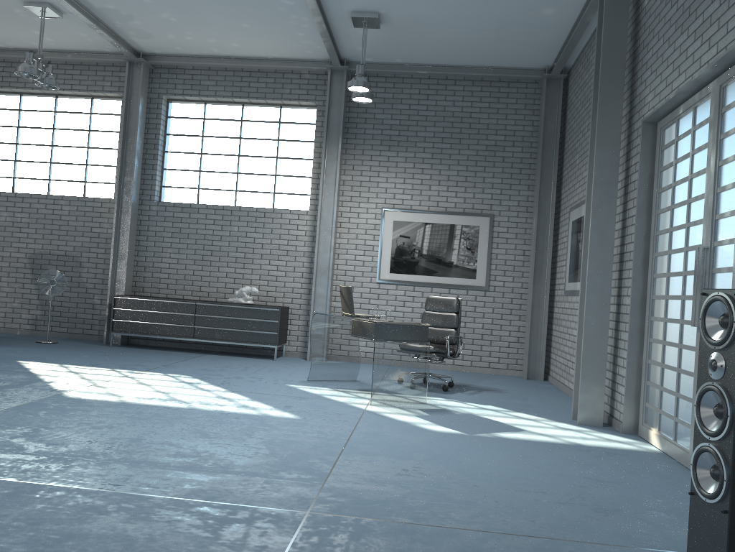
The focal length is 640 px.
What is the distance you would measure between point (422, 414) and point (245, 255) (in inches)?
172

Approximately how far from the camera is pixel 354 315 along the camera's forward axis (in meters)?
6.04

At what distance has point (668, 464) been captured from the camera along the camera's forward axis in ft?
13.5

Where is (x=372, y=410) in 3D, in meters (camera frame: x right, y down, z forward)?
(0.04, 1.10, 5.22)

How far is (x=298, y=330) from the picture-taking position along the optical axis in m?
8.67

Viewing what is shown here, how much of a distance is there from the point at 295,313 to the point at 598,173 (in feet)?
15.3

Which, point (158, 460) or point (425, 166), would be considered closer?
point (158, 460)

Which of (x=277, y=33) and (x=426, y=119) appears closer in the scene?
(x=277, y=33)

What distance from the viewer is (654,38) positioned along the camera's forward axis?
4.91 meters

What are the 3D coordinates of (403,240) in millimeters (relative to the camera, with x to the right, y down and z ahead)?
(477, -477, 8551)

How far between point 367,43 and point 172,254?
387 centimetres

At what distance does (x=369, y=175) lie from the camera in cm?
863

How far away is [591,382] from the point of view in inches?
207

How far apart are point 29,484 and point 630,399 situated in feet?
13.8

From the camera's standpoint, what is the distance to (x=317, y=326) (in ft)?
21.9

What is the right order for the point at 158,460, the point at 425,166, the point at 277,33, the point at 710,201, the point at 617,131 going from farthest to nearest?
1. the point at 425,166
2. the point at 277,33
3. the point at 617,131
4. the point at 710,201
5. the point at 158,460

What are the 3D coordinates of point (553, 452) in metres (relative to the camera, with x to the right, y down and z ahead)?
(1.23, 1.17, 4.21)

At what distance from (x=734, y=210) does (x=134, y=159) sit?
24.2ft

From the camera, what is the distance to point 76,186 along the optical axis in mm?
9239

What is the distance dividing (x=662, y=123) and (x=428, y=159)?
3.95 metres

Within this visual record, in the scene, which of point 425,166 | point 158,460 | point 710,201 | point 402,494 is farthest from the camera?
point 425,166

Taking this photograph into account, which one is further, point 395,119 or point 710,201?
point 395,119

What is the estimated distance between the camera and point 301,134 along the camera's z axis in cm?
894
